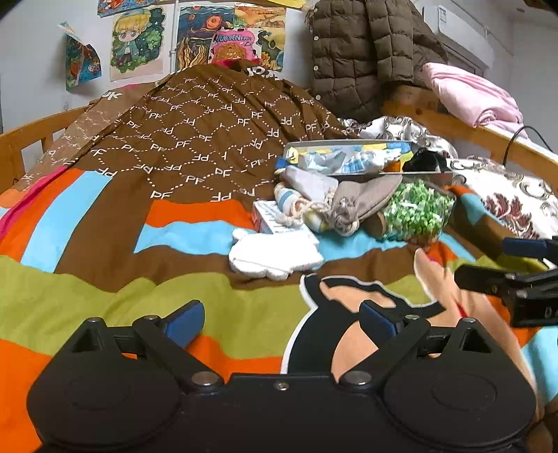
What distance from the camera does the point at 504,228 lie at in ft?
1.046

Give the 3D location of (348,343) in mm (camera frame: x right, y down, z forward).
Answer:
(53, 82, 196)

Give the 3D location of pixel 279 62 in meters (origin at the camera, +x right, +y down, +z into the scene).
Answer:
(-0.011, -0.905, 1.100)

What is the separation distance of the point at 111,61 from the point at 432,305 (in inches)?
56.63

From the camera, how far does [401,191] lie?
40.3cm

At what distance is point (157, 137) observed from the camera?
1.681ft

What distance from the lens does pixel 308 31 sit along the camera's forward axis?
1034mm

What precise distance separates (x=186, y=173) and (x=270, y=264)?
29.6cm

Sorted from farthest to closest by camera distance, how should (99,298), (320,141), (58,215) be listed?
(320,141) > (58,215) > (99,298)

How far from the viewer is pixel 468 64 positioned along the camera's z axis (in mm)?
1357

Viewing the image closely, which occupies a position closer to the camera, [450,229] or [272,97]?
[450,229]

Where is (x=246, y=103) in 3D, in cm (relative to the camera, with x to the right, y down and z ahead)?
(-10.6, -41.1, 70.1)

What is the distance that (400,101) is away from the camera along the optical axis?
77.0 cm

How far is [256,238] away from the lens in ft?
0.970

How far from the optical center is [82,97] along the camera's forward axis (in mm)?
834

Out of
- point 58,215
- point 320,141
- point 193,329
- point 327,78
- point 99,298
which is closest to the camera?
point 193,329

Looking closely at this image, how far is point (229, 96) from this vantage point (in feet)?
2.295

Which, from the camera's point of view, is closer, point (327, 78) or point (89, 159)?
point (89, 159)

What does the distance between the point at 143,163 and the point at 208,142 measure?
229 millimetres

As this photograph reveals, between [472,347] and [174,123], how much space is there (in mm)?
697

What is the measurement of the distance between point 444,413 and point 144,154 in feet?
1.741

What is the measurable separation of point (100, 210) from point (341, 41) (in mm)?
1016

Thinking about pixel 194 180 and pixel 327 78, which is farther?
pixel 327 78
